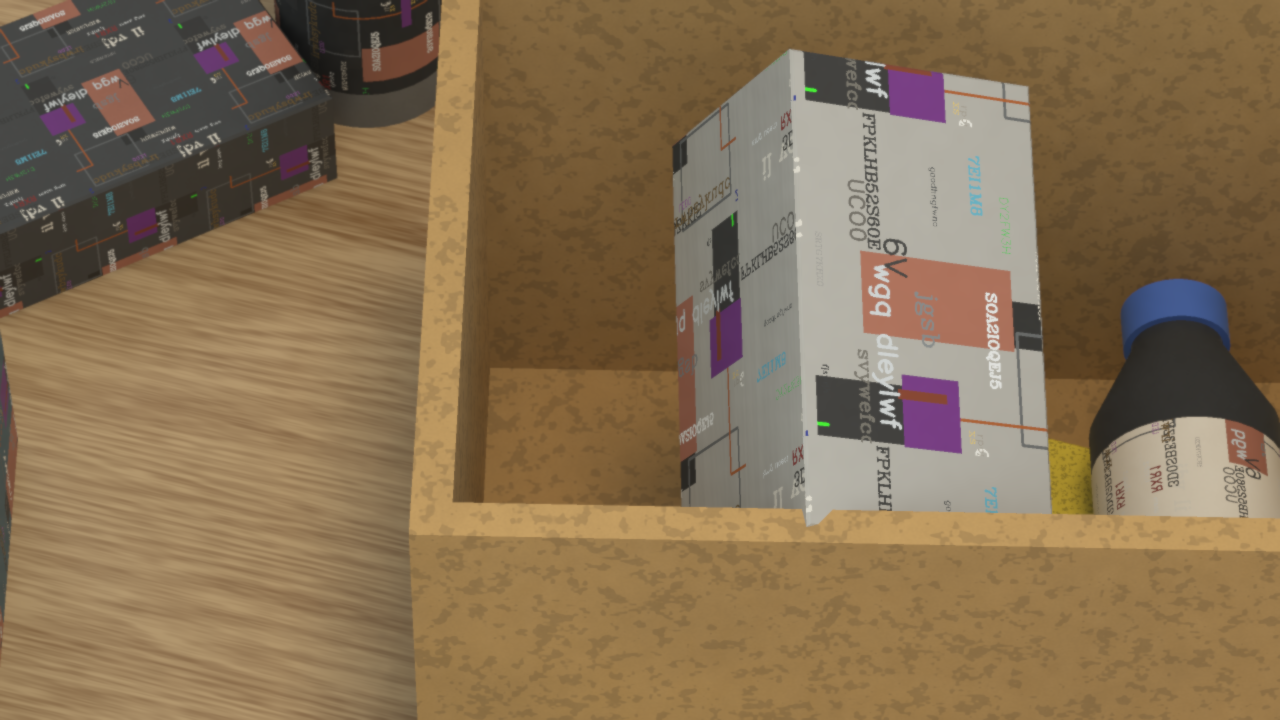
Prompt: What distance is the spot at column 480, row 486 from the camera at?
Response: Close to 114.9 centimeters.

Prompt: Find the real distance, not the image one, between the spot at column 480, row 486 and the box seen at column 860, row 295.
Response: Estimated: 19.6 centimeters.

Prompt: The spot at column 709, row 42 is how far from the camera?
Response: About 110.2 centimeters.

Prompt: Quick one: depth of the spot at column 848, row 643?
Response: It's about 99.0 centimeters away.

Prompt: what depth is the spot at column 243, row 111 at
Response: 122.7 centimeters, roughly.

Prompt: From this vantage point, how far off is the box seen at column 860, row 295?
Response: 98.7 centimeters.

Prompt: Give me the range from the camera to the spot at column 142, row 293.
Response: It's about 123.0 centimeters away.

